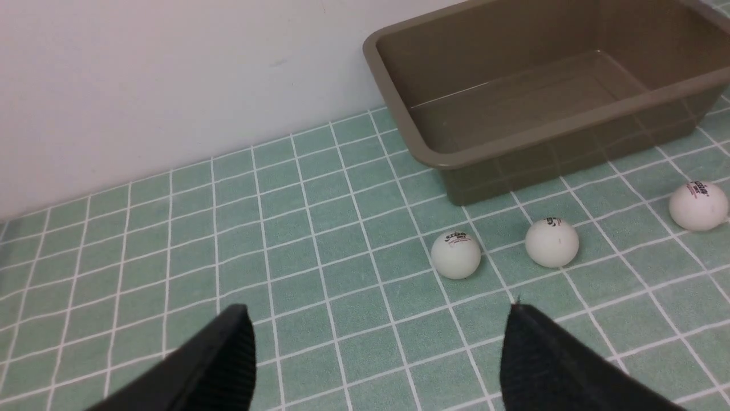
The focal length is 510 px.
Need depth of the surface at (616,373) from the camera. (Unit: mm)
87
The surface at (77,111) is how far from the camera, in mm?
534
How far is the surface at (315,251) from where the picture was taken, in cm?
48.1
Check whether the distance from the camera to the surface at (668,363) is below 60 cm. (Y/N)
Y.
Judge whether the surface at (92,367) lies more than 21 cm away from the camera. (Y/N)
Y.
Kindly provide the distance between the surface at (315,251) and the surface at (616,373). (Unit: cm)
40.5
